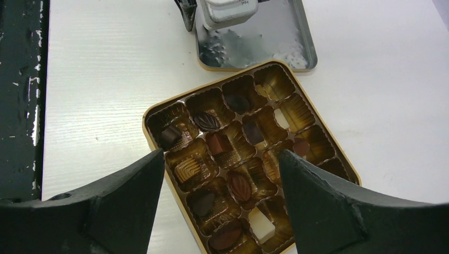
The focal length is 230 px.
Am I to the right of the gold tin located at [198, 171], meaning I should slide left?
Answer: Yes.
how far do the fingers have to go forward to get to the gold tin located at [198, 171]
A rough figure will do.
Answer: 30 millimeters.
